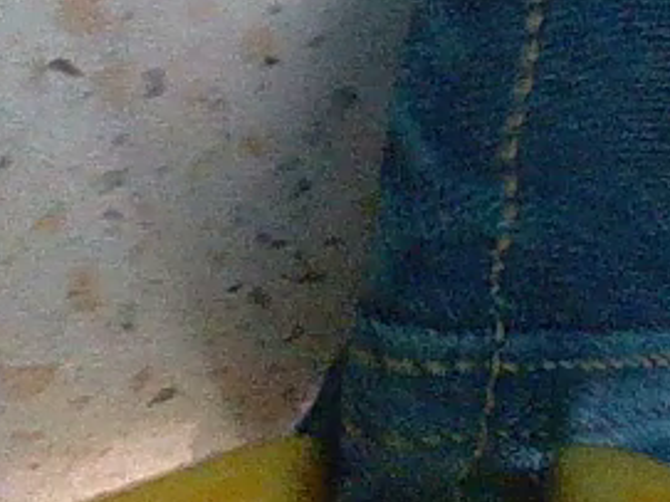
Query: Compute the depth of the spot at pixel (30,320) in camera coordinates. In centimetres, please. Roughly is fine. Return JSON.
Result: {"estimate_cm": 9}
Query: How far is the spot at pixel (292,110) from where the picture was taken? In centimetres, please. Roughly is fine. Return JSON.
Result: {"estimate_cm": 9}
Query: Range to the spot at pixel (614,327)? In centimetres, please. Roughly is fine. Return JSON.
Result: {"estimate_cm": 10}
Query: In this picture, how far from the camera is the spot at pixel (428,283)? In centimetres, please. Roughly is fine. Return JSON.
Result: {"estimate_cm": 9}
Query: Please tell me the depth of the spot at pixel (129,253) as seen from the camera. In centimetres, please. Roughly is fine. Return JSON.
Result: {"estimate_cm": 9}
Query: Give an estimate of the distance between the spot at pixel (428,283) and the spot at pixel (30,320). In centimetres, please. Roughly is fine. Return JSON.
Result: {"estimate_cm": 4}
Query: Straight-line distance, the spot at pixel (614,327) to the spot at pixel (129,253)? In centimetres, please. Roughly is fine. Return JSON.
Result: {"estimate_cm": 5}
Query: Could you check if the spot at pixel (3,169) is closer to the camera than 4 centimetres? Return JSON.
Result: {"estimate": false}
